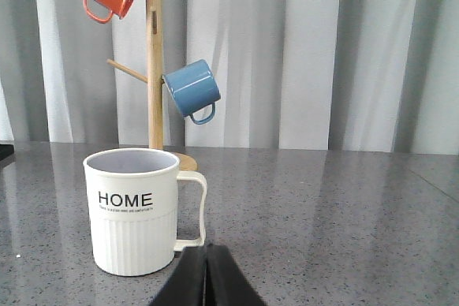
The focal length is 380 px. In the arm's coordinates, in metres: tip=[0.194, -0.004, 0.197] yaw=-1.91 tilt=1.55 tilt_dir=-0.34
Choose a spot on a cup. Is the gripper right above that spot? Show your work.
Cup: pixel (133, 211)
Spot straight below the gripper: below the picture
Error right in the picture ~ -0.060 m
Error up in the picture ~ 0.175 m
Picture right, in the arm's axes = (cos(yaw), sin(yaw)) = (cos(-1.91), sin(-1.91)) = (-0.333, -0.943)
Picture up, in the arm's axes = (-sin(yaw), cos(yaw)) = (0.943, -0.333)
Move = error right * picture right + error up * picture up = -0.060 * (-0.333, -0.943) + 0.175 * (0.943, -0.333) = (0.185, -0.002) m
Target = tip + move = (0.194, -0.004) + (0.185, -0.002) = (0.379, -0.006) m
Length of the move = sqrt(0.185**2 + (-0.002)**2) = 0.185 m
Lined up (within 0.02 m)? 0.185 >= 0.02, so no
